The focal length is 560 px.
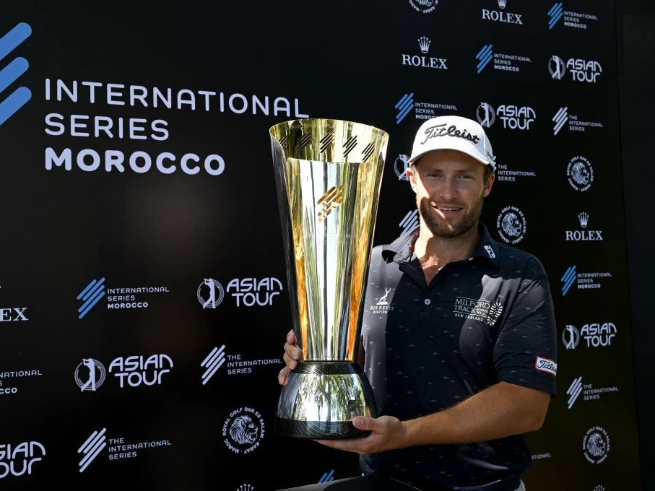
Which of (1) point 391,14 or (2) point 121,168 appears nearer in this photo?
(2) point 121,168

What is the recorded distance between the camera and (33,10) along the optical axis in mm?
2007

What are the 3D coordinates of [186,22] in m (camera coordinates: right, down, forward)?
(-0.56, -0.89, 2.21)

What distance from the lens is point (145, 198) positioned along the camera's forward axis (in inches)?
83.8

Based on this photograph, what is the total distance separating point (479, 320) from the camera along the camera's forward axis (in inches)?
53.0

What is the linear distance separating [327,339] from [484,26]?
7.32 feet

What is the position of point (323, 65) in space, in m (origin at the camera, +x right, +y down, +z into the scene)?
(-0.02, -0.79, 2.42)

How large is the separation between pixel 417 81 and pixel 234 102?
89 cm

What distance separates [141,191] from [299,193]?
1.24 m

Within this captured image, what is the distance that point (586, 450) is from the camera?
2822mm

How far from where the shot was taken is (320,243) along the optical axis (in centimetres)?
110

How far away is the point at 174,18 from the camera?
7.19 feet

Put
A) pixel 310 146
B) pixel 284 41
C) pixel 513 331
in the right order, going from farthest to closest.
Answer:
1. pixel 284 41
2. pixel 513 331
3. pixel 310 146

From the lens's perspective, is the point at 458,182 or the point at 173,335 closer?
the point at 458,182

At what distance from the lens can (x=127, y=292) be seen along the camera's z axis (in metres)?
2.08

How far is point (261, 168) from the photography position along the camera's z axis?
2.29 metres

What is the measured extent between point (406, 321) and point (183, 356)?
1093 millimetres

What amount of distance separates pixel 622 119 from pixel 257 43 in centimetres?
205

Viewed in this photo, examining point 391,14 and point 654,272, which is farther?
point 654,272

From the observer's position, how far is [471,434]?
1.19m

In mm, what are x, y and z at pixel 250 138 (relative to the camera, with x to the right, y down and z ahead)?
(-317, -444, 2293)

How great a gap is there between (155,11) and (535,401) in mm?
1934

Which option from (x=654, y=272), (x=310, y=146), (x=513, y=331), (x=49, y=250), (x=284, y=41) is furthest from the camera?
(x=654, y=272)
